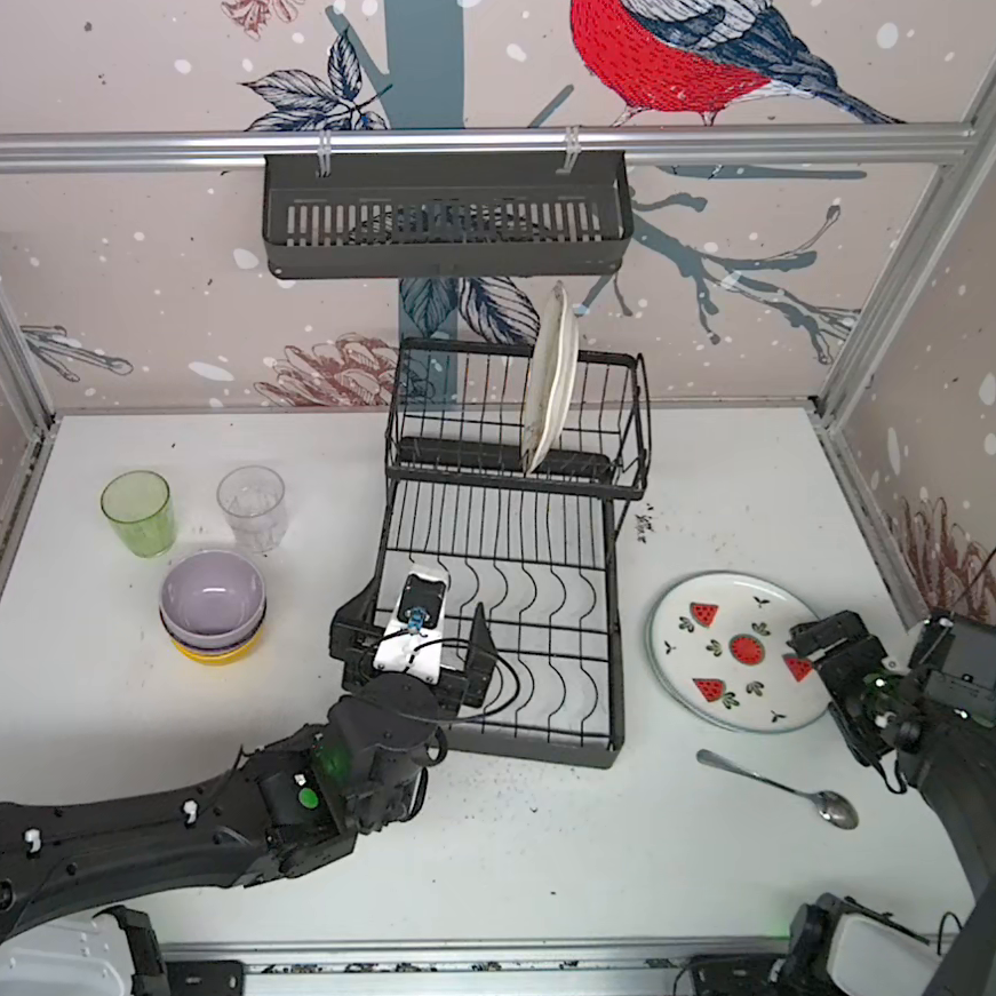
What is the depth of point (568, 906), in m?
0.82
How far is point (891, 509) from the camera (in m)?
1.14
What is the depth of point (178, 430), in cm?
123.0
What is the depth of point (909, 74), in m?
0.90
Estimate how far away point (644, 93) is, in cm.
93.2
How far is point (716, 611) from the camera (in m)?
0.99
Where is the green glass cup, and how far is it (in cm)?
(137, 503), 102.7 cm
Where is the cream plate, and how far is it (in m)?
(551, 391), 0.766 m
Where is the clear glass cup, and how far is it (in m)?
(252, 496), 1.085 m
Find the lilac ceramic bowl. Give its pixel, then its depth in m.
(215, 600), 0.952 m
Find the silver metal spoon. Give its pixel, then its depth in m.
(837, 807), 0.867 m
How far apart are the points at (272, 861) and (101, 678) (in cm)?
49.2
